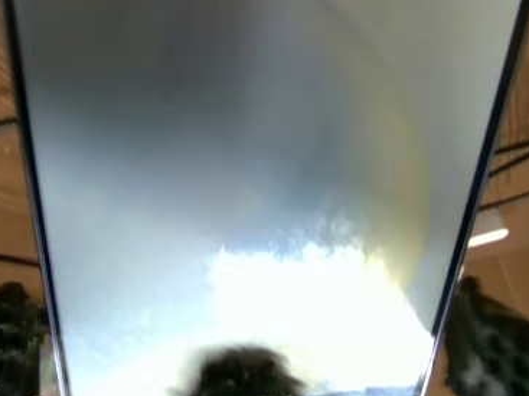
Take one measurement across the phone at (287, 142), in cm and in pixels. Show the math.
Real span ≈ 7.0 cm
Edges: (23, 142), (493, 142)
Apparent span = 493 - 23 = 470 px
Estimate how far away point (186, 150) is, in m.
0.070
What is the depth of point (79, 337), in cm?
8.4
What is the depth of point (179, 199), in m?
0.073
